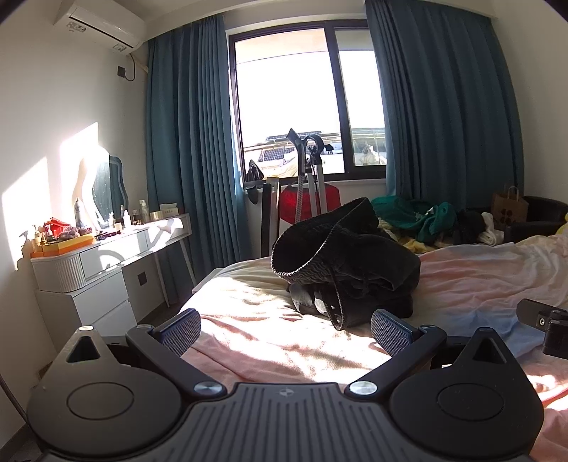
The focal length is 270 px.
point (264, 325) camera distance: 1.6 ft
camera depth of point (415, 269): 1.7 ft
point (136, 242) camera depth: 4.2 ft
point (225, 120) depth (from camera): 5.7 ft
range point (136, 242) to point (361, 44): 7.2 ft
